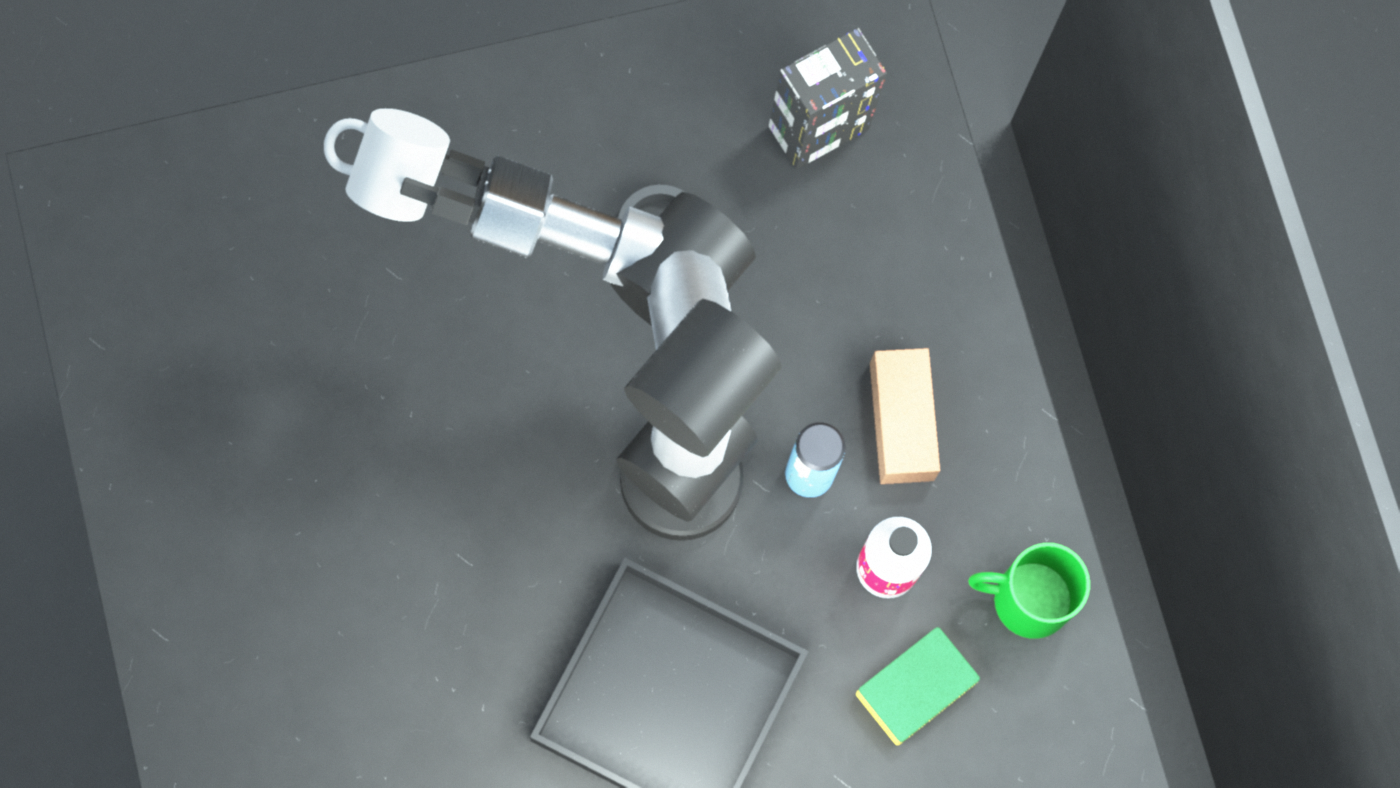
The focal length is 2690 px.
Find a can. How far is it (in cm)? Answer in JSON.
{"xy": [815, 459], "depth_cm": 282.4}
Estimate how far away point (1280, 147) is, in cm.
390.0
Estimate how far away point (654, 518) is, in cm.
290.0
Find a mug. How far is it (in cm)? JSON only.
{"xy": [1038, 590], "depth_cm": 293.3}
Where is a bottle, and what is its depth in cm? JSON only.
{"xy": [893, 557], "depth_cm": 281.0}
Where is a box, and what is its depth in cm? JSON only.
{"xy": [904, 416], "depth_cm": 292.8}
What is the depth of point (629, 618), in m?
2.90
